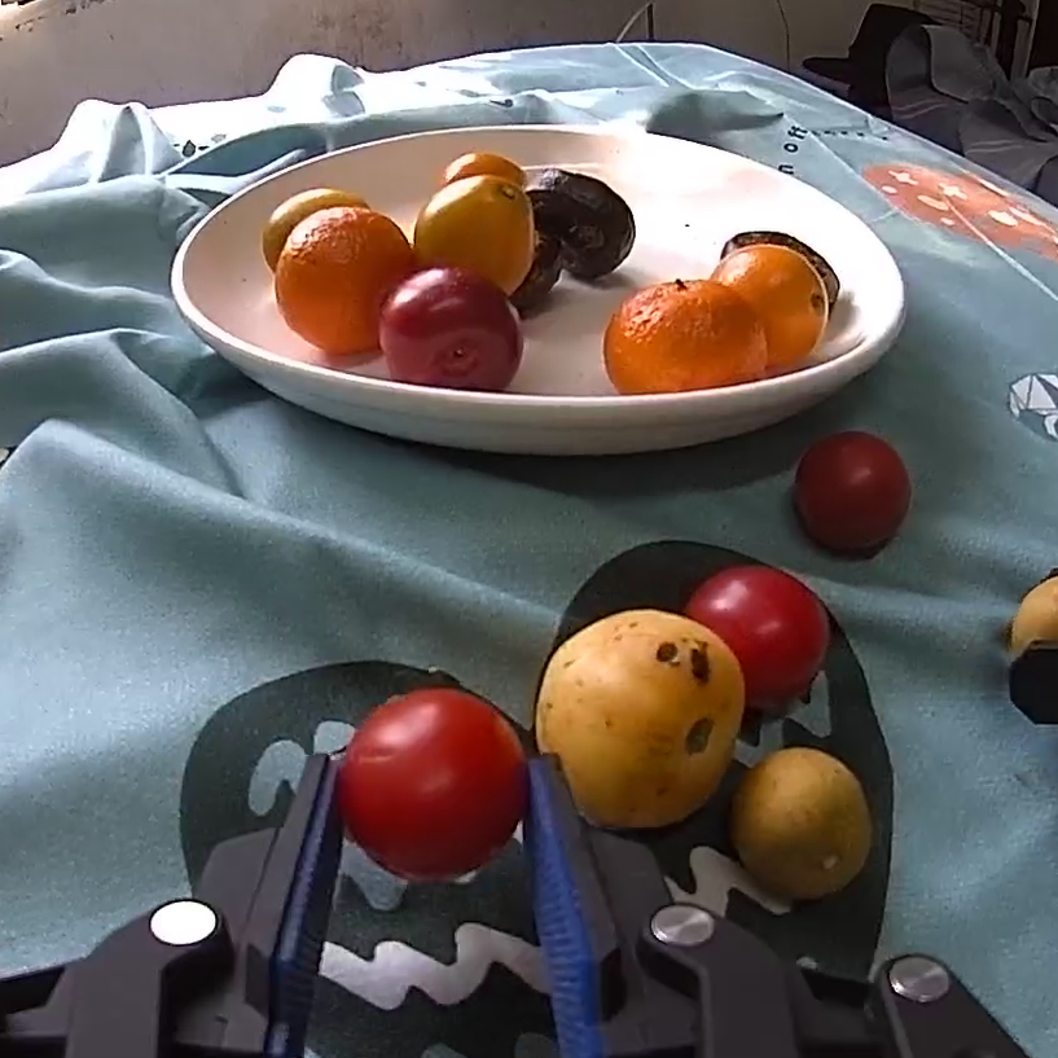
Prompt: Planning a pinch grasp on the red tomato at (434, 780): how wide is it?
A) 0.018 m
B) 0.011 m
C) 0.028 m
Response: C) 0.028 m

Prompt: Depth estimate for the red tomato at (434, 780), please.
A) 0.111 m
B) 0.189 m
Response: A) 0.111 m

